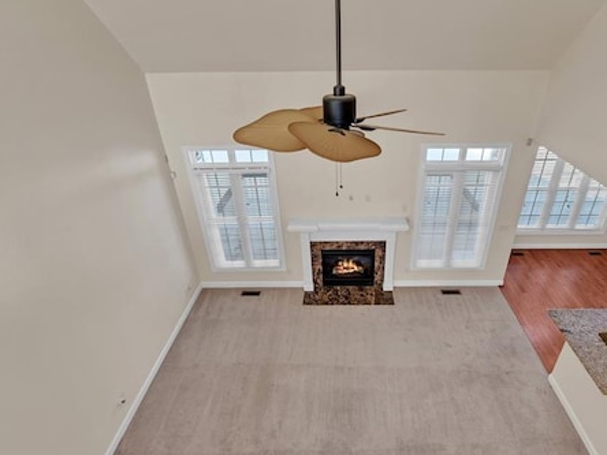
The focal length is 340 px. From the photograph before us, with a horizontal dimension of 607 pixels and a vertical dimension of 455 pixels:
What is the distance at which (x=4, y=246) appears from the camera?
8.46ft

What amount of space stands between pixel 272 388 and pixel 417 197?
312 cm

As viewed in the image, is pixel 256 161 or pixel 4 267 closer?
pixel 4 267

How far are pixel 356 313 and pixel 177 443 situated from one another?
8.68 ft

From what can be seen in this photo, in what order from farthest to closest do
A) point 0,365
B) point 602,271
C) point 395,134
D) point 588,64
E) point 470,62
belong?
point 602,271, point 395,134, point 470,62, point 588,64, point 0,365

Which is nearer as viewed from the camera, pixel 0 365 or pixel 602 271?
pixel 0 365

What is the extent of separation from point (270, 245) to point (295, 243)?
424 millimetres

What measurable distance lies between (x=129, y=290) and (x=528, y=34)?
4.91 metres

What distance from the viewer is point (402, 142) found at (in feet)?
14.6

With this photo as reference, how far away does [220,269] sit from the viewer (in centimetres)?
567

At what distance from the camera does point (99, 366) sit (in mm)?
3404

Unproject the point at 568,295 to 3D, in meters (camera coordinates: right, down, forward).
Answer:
(4.20, 1.08, 4.93)

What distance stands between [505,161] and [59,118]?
487 cm

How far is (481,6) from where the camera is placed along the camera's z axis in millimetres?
3020

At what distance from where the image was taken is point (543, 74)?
3805 millimetres

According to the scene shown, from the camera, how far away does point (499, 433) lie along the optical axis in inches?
127

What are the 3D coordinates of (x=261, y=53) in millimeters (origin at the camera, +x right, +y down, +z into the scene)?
(-421, -1914, 3917)

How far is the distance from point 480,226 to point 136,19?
489 centimetres

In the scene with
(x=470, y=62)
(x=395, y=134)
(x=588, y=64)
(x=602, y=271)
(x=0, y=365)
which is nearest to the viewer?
(x=0, y=365)

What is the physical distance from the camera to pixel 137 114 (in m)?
4.21

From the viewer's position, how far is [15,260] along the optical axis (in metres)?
2.65

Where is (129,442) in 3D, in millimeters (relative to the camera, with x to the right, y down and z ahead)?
(-1694, 2144, 3641)
